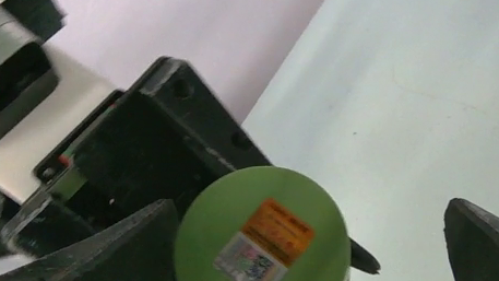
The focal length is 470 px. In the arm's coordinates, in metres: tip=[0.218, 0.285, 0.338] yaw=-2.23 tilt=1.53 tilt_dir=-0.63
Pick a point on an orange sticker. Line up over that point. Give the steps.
Orange sticker: at (266, 244)
Going straight down, the gripper lands at: (311, 210)
Error right in the image ~ 0.000 m
Error up in the image ~ -0.019 m
Image right, in the arm's axes = (cos(yaw), sin(yaw)) = (cos(-2.23), sin(-2.23)) = (-0.612, -0.790)
Image up, in the arm's axes = (-sin(yaw), cos(yaw)) = (0.790, -0.612)
Move = error right * image right + error up * image up = 0.000 * (-0.612, -0.790) + (-0.019) * (0.790, -0.612) = (-0.015, 0.012) m
Goal = tip + move = (0.218, 0.285) + (-0.015, 0.012) = (0.203, 0.297) m
Distance to move = sqrt((-0.015)**2 + 0.012**2) = 0.019 m
Already lined up (within 0.02 m)? 0.019 < 0.02, so yes
